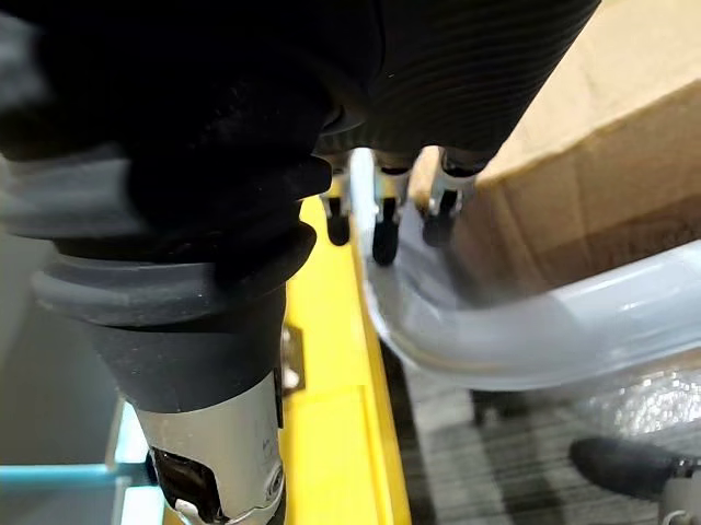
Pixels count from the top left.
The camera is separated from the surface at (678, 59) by 10.6 cm.
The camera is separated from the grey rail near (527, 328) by 12.4 cm.
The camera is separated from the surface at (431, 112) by 7.8 cm.
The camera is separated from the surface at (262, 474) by 7.5 cm.
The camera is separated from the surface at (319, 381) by 56.9 cm.
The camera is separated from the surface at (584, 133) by 12.7 cm.
